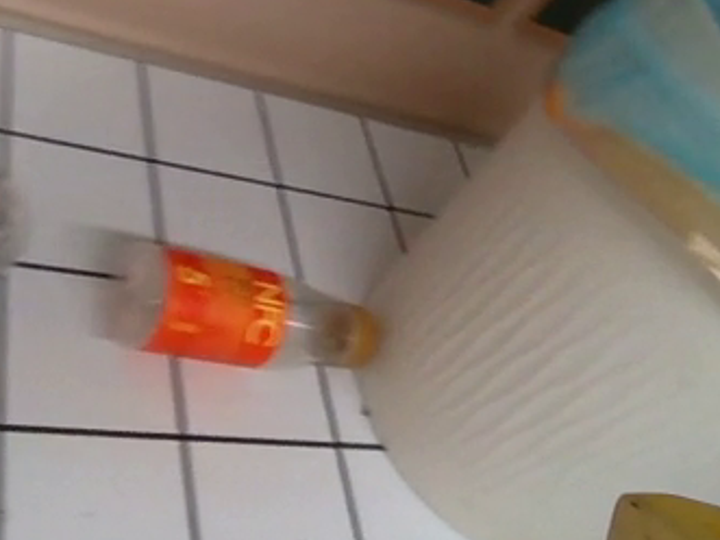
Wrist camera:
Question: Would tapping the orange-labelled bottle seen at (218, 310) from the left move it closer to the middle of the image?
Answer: yes

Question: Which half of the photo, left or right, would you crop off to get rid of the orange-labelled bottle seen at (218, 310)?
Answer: left

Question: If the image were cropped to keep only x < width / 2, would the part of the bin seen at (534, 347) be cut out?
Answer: yes

